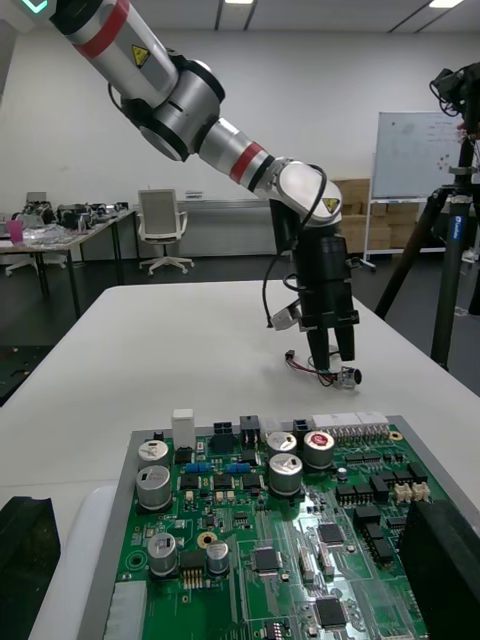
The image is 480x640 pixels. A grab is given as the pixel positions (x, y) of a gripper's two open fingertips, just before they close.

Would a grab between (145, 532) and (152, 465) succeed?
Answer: No

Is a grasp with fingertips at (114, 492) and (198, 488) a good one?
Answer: Yes

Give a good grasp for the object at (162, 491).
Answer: [[117, 502], [191, 487]]

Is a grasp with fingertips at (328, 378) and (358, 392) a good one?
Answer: No

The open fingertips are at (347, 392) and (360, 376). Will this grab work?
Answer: Yes

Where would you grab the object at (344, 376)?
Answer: [[325, 384], [373, 384]]

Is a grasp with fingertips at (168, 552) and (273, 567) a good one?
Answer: No

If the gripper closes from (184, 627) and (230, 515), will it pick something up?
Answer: Yes

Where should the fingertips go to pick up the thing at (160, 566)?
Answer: [[152, 526], [234, 598]]

